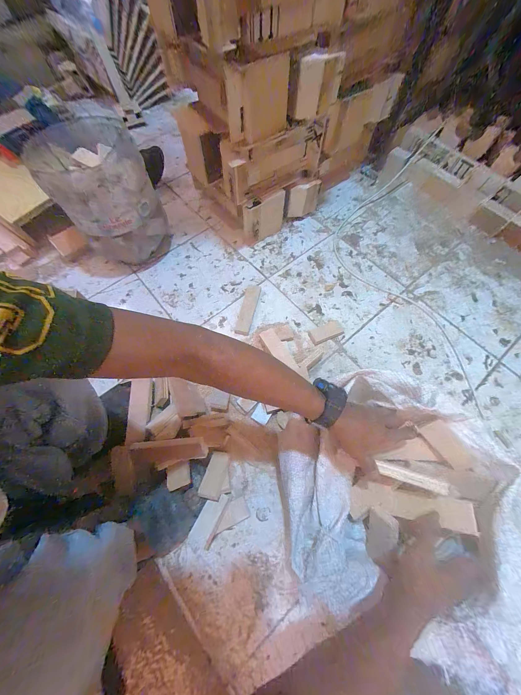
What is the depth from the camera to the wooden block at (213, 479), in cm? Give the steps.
Opposite edges: (223, 453), (207, 499)
True size across the view ≈ 10.7 cm
Size in the image = √((223 − 207)² + (499 − 453)²) = 49 px
Focal length ≈ 240 px
Depth = focal length × true size / size in the image = 240 × 10.7 / 49 = 52.4 cm
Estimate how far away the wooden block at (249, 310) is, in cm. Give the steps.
Opposite edges: (254, 285), (240, 335)
True size across the view ≈ 15.2 cm
Size in the image = √((254 − 240)² + (335 − 285)²) = 52 px
Depth = focal length × true size / size in the image = 240 × 15.2 / 52 = 70.2 cm
